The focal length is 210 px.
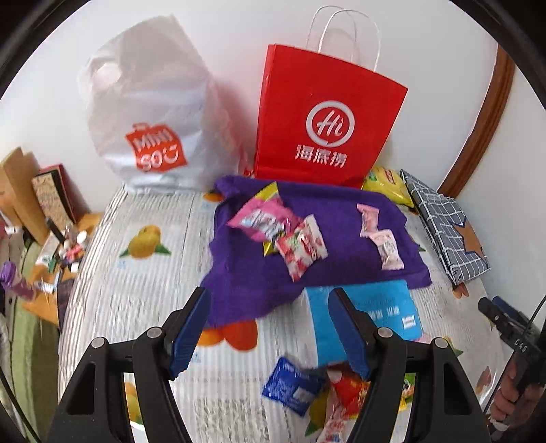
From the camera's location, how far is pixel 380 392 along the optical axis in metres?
0.044

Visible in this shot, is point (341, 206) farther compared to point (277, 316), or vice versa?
point (341, 206)

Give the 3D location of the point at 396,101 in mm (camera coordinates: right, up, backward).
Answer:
(213, 227, -250)

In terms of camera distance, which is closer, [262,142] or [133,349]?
[133,349]

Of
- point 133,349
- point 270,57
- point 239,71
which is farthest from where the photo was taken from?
point 239,71

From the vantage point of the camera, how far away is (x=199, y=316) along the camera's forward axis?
92mm

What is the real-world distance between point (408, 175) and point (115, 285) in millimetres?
737

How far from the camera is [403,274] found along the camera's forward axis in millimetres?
304

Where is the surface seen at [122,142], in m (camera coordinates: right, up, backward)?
(-0.235, 0.151, -0.251)

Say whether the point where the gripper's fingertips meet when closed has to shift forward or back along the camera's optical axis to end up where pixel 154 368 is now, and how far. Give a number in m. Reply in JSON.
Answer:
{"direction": "back", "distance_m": 0.077}

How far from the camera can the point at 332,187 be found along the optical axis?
388mm

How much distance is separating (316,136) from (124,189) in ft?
1.241

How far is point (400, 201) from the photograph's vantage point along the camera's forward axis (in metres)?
0.450

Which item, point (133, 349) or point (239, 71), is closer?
point (133, 349)

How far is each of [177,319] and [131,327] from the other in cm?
19.8

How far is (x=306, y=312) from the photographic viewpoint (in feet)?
0.688

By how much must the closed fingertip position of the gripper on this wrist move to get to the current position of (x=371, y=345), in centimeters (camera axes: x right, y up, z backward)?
(3.9, -0.7, 6.5)

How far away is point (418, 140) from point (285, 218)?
0.501 metres

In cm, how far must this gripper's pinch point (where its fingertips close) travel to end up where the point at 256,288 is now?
10.7

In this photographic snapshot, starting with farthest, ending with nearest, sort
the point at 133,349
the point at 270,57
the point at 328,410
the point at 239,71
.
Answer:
the point at 239,71 > the point at 270,57 > the point at 328,410 > the point at 133,349

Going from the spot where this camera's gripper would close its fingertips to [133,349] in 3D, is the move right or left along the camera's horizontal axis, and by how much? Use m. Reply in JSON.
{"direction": "left", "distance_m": 0.051}

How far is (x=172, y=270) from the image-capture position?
0.877ft

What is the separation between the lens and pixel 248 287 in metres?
0.232

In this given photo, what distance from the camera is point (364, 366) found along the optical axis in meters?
0.062

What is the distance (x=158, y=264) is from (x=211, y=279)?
95 millimetres

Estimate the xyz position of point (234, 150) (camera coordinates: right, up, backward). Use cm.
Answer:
(-6.2, 15.5, -34.9)

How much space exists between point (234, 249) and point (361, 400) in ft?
0.770
